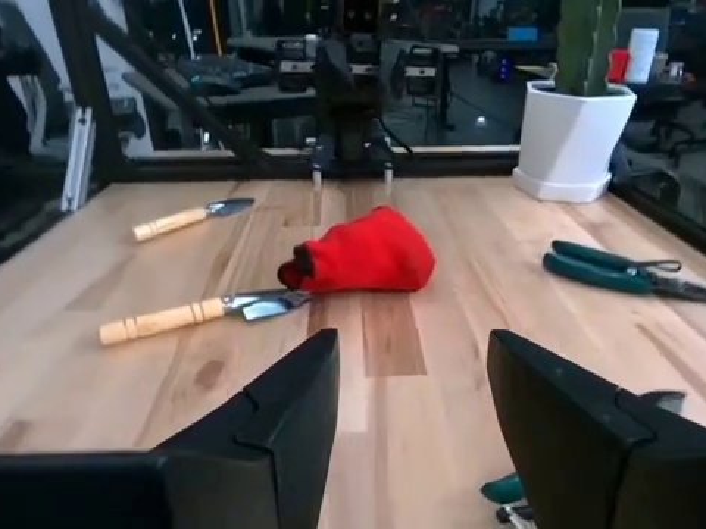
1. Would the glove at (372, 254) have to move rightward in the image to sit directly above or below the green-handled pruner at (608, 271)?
Yes
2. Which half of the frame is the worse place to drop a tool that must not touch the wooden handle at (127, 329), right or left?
Left
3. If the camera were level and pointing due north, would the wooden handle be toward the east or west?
West
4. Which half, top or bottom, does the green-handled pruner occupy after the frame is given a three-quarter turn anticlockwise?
Bottom
